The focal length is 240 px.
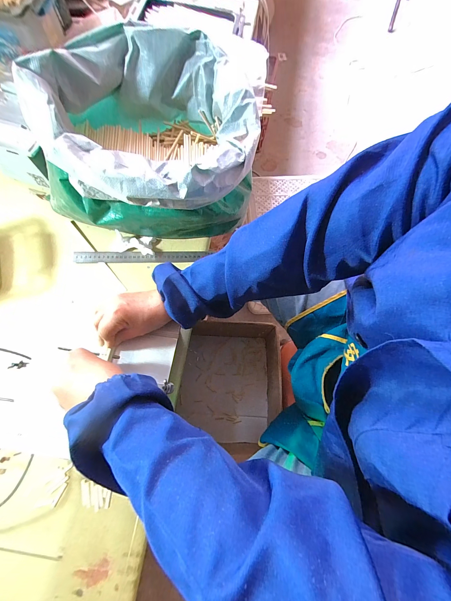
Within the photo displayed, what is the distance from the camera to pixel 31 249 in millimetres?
571

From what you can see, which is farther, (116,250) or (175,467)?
(116,250)

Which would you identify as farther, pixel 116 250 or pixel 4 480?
pixel 116 250

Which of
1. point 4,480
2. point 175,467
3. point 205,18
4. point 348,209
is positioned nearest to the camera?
point 175,467

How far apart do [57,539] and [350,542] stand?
1.616 feet

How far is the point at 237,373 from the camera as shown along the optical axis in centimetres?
82.1

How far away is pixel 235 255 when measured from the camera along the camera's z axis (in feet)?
1.062

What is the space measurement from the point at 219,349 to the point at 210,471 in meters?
0.651

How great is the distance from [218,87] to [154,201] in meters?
0.253

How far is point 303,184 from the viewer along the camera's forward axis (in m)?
1.148

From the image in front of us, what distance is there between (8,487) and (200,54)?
0.788m

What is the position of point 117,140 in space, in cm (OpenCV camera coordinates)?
(-22.9, -33.7, 53.2)

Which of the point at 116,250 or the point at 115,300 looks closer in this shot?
the point at 115,300

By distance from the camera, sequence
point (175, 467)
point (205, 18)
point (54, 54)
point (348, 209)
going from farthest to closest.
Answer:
point (205, 18) → point (54, 54) → point (348, 209) → point (175, 467)

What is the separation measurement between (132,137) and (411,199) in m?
0.541

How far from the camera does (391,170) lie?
0.218 meters

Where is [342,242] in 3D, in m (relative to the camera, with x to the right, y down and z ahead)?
(0.124, -0.060, 0.254)

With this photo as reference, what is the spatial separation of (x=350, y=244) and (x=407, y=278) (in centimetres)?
8.0

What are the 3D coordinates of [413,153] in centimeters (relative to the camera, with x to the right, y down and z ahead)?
(16.0, -12.4, 20.6)

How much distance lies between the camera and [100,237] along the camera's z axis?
575 millimetres

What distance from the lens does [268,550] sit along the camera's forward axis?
142 millimetres

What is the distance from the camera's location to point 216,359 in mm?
839

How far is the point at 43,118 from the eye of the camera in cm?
39.9
